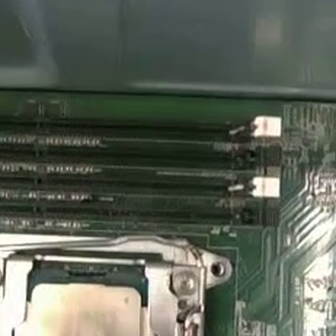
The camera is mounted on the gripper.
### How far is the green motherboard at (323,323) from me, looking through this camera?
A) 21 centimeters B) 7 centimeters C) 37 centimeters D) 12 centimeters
A

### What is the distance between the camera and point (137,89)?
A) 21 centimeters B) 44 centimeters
A

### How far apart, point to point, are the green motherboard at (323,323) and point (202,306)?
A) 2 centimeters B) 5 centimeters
B

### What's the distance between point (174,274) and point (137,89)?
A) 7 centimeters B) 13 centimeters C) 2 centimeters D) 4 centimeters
A

